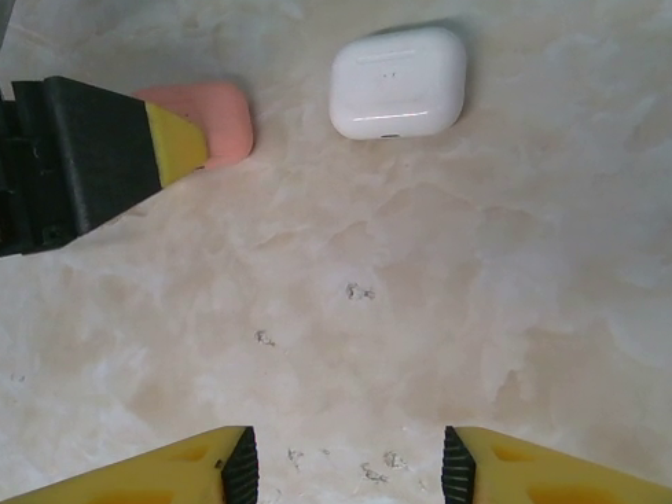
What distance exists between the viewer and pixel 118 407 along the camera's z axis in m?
0.293

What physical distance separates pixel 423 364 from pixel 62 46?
0.319 metres

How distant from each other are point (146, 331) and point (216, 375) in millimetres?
53

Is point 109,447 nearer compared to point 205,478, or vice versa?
point 205,478

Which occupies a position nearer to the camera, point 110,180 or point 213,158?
point 110,180

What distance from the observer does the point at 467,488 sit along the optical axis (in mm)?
78

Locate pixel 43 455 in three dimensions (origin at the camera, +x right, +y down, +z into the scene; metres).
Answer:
(-0.169, 0.118, 0.315)

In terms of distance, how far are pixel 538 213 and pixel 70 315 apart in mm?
266

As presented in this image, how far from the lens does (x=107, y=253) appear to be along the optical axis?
0.313m

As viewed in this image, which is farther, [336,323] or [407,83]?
[336,323]

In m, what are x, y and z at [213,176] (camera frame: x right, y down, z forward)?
(-0.064, -0.040, 0.284)

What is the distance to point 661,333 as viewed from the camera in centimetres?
18.1

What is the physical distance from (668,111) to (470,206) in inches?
3.06

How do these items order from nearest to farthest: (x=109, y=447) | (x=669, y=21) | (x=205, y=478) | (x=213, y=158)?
(x=205, y=478) → (x=669, y=21) → (x=213, y=158) → (x=109, y=447)

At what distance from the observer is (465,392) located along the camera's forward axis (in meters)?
0.209

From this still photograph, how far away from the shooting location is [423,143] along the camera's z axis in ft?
0.760

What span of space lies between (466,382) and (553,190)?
0.081 meters

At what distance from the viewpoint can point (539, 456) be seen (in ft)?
0.251

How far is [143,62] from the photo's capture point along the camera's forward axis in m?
0.322

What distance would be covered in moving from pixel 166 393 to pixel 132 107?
0.144 metres

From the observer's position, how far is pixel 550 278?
20.0cm

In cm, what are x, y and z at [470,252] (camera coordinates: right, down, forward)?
(5.4, 0.0, 21.6)

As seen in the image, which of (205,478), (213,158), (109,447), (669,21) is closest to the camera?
(205,478)
